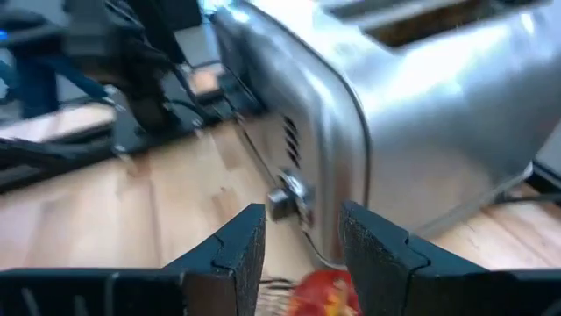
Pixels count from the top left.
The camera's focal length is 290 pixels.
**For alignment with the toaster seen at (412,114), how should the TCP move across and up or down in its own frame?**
6.4 centimeters right, 2.4 centimeters up

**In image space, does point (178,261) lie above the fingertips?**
no

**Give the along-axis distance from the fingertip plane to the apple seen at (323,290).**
3.7 centimeters

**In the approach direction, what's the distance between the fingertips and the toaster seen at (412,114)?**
6.2 centimeters

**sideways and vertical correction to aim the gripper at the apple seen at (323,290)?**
1.6 centimeters right, 7.9 centimeters down

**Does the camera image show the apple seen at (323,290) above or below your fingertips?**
below

